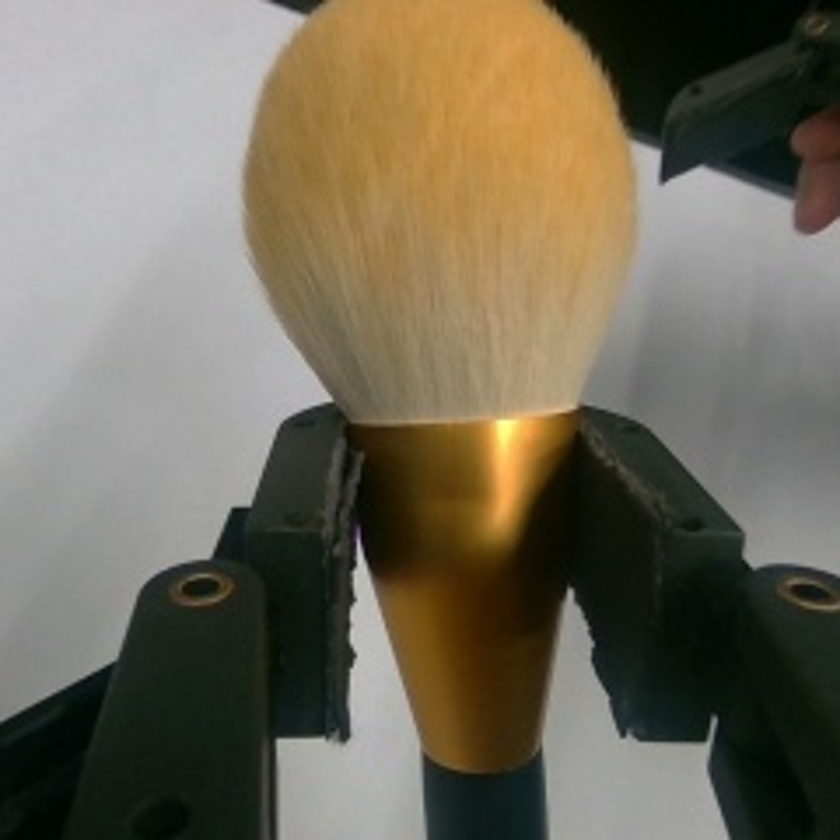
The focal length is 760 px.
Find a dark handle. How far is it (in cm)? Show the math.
Location: (484, 799)
Edge pixels: (425, 796), (544, 796)
Size in pixels = 544 - 425 = 119 px
True size ~ 1.4 cm
Distance = focal length * true size / size in pixels = 760 * 1.4 / 119 = 8.9 cm
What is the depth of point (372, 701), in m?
0.200
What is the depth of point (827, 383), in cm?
30.3
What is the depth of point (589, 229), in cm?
7.6
